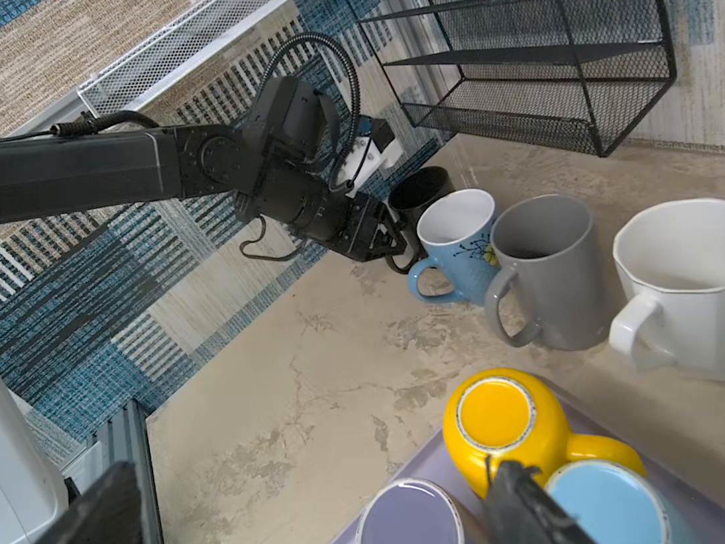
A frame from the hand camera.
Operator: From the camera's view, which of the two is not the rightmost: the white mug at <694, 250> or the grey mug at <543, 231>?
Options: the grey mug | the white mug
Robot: the grey mug
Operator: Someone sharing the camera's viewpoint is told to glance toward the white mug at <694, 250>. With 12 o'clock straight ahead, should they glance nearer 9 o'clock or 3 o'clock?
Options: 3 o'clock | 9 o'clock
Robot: 3 o'clock
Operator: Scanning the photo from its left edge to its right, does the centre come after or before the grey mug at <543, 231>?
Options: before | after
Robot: before
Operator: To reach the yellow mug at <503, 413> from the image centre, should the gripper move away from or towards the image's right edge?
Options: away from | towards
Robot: towards
